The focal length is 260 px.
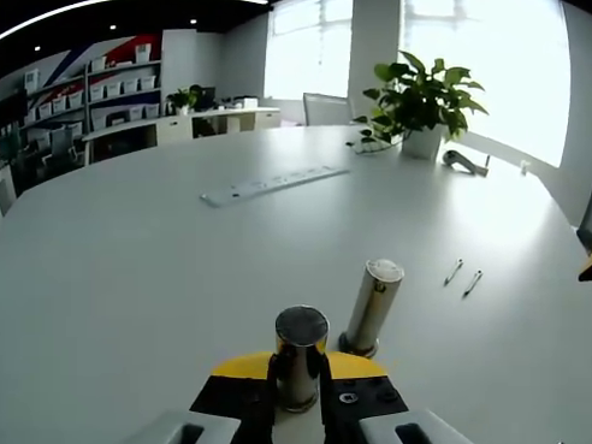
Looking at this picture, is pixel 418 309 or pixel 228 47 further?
pixel 228 47

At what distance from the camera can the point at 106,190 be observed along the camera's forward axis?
390mm

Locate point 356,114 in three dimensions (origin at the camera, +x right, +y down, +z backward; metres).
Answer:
(0.693, -1.238, -2.703)

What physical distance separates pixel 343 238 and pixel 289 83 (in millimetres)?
3877

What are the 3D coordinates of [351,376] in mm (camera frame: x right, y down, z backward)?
(21, 55, -79)

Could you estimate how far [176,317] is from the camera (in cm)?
16.2

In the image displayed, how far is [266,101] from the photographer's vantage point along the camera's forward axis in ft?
13.062

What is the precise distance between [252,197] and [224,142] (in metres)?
0.470

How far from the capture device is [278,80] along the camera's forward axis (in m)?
3.643

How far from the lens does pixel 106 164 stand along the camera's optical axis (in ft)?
1.916

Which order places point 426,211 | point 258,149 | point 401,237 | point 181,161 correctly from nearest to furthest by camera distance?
point 401,237
point 426,211
point 181,161
point 258,149

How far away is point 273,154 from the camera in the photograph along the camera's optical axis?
606mm

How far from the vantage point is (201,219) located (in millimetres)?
296

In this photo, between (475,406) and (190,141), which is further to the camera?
(190,141)

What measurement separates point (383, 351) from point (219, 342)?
0.108 m

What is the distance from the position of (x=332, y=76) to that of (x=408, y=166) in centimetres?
290.1

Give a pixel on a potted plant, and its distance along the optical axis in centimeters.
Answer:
[421, 105], 65.4 centimeters

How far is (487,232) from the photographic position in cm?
31.3
